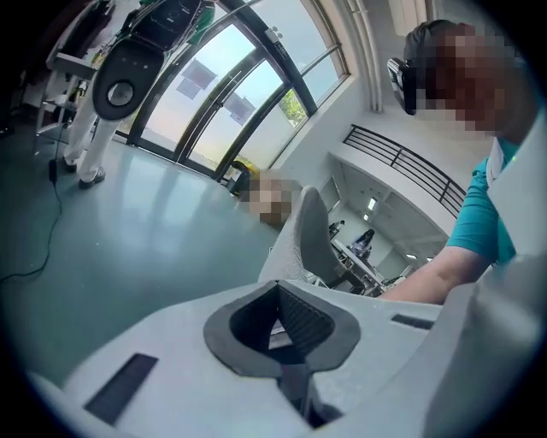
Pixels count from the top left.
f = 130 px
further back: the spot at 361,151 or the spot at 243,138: the spot at 361,151
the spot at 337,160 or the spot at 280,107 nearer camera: the spot at 280,107
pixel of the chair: 312,236
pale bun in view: no
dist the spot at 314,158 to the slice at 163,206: not in this picture
